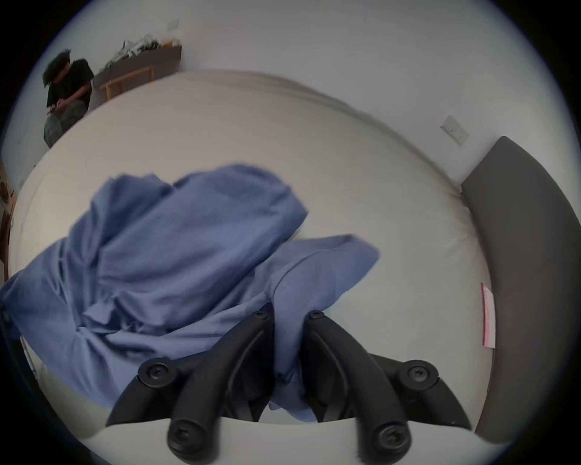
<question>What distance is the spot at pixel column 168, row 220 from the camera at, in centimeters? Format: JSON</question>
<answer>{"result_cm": 12.8}</answer>
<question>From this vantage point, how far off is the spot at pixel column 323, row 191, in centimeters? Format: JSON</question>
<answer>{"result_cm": 28.2}</answer>
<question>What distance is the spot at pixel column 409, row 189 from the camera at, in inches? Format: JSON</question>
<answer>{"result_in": 15.5}</answer>
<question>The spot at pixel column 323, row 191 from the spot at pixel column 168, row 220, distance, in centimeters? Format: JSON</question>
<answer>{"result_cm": 23.3}</answer>
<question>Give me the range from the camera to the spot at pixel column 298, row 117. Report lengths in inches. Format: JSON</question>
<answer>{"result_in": 17.3}</answer>
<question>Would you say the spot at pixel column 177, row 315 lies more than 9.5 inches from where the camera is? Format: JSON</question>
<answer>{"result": false}</answer>
